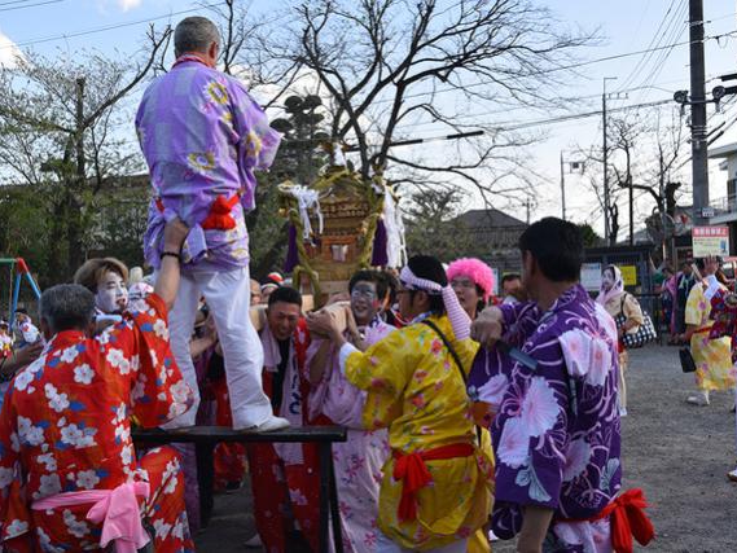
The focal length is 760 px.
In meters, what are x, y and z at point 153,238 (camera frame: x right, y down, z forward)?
(-1.04, -0.18, 3.68)

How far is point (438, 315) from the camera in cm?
379

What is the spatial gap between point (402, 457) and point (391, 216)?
254 inches

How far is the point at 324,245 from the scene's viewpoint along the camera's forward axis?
9689 millimetres

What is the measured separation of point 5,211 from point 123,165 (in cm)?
354

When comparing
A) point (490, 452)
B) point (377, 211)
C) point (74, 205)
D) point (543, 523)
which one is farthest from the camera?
point (74, 205)

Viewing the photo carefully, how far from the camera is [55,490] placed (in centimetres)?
298

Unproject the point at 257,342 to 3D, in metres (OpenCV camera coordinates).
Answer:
(-0.56, 0.33, 3.78)

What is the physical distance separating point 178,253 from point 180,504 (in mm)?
1158

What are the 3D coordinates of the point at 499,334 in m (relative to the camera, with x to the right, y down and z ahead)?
(0.49, 0.22, 2.83)

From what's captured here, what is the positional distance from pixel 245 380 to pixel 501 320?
4.50 feet

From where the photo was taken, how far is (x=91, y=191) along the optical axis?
20.2 m

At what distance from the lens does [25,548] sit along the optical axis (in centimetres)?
306

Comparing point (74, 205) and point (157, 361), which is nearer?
point (157, 361)

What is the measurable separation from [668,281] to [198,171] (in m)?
17.7

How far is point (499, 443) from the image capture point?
8.08 feet

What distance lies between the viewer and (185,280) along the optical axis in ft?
12.0

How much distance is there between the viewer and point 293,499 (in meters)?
4.77

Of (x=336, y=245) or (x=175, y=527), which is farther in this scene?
(x=336, y=245)

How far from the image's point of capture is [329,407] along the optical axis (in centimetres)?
468

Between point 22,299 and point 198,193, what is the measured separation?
753 inches

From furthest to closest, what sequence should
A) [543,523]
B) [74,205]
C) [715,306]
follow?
[74,205] → [715,306] → [543,523]

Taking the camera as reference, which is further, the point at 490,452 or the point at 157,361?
the point at 490,452
